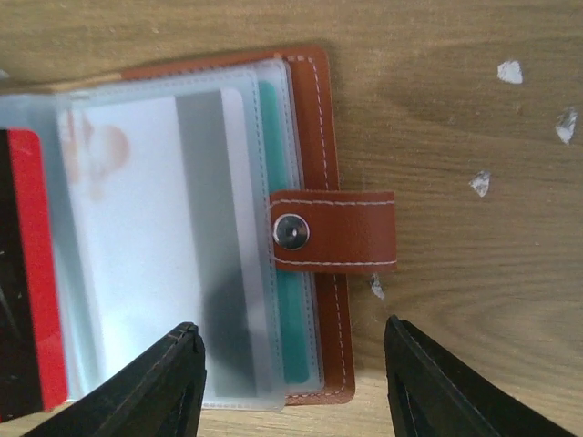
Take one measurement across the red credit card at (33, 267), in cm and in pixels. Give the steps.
True size ≈ 8.0 cm
Opposite edges: (33, 133), (33, 411)
Apparent size = 411 - 133 = 278 px
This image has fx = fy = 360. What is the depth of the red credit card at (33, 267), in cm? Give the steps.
Distance from the camera = focal length × true size / apparent size = 360 × 8.0 / 278 = 10.4 cm
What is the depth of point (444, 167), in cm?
10.2
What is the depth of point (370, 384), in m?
0.11
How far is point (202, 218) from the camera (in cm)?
9.6
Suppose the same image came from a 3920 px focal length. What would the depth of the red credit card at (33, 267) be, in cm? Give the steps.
Distance from the camera = focal length × true size / apparent size = 3920 × 8.0 / 278 = 112.8 cm
